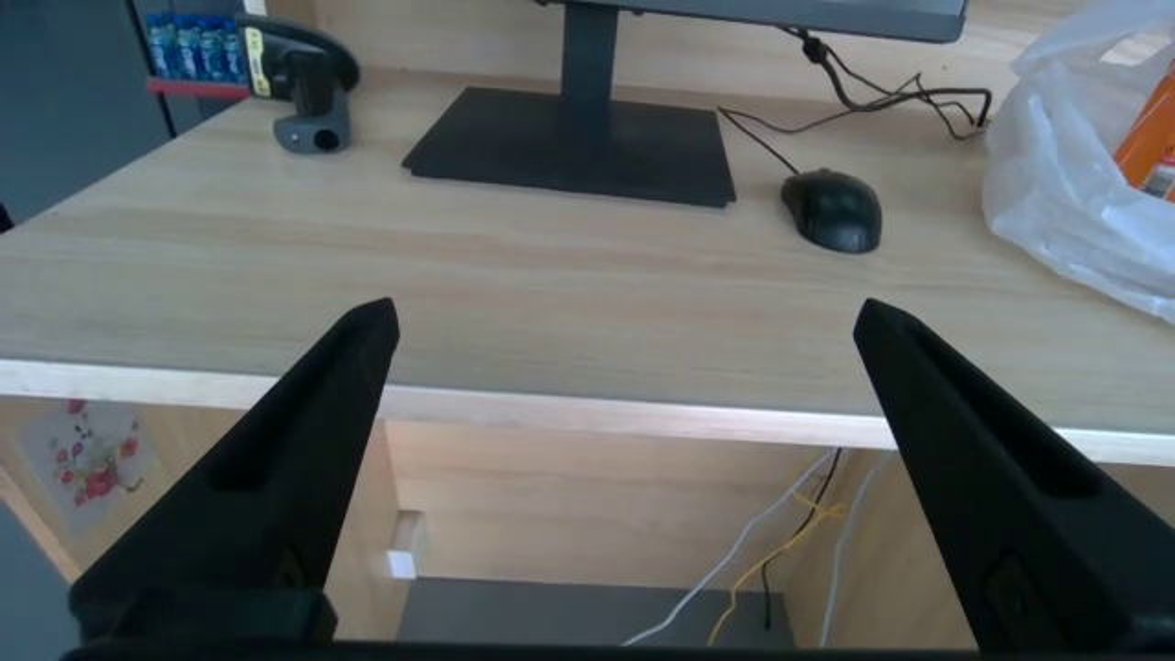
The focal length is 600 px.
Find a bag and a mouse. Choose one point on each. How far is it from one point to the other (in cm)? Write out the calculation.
Bag: at (1067, 210), depth ≈ 35.4 cm
Mouse: at (830, 201), depth ≈ 37.9 cm
Offset across the image ≈ 13.0 cm
Depth offset = 37.9 - 35.4 = 2.5 cm
Distance = √(offset across the image² + depth offset²) = √(13.0² + 2.5²) = 13.2 cm
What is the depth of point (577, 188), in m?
0.407
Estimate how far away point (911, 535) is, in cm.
79.5
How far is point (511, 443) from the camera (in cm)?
91.3
